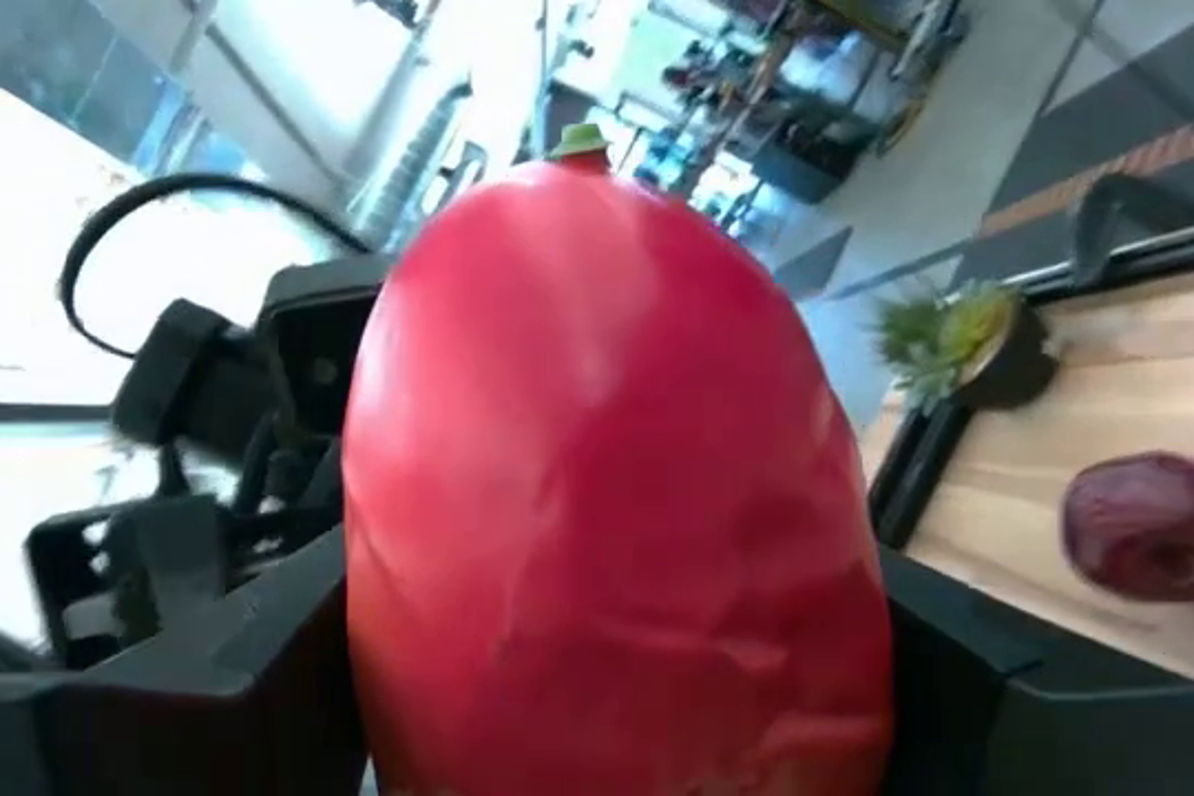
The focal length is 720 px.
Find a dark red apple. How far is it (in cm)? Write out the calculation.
Location: (1148, 507)
Edges: (1148, 454), (1148, 600)
Size in pixels = 600 - 454 = 146 px
Actual size ≈ 7.4 cm
Depth = focal length × actual size / size in pixels = 720 × 7.4 / 146 = 36.5 cm
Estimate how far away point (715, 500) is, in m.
0.06
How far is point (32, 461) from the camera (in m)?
3.07
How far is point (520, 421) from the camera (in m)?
0.06
